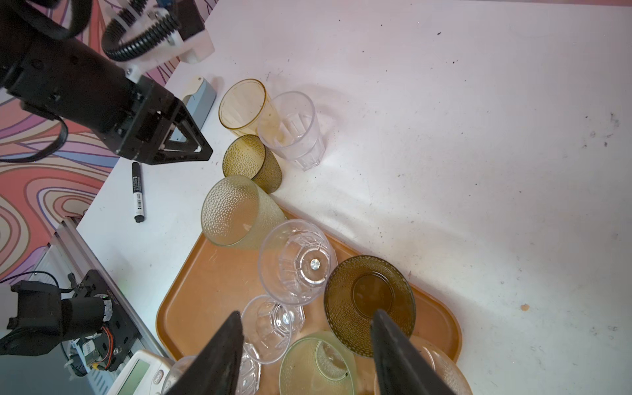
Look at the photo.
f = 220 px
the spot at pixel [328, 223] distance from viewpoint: 0.326 m
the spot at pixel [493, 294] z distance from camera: 0.240 m
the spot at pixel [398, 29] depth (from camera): 0.380 m
